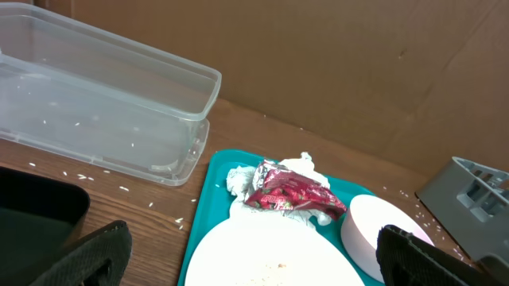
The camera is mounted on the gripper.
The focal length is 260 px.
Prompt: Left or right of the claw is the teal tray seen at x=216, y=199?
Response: left

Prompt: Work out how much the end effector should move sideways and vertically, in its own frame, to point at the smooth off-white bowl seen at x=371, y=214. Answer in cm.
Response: right: 15.1 centimeters and down: 15.8 centimeters

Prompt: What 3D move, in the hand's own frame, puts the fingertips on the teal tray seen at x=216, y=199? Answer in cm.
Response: left: 5.0 centimeters, down: 13.7 centimeters and forward: 19.6 centimeters

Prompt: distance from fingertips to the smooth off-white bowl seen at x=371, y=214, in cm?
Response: 29.0 centimeters

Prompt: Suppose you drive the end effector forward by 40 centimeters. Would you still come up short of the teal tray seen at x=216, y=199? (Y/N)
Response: N

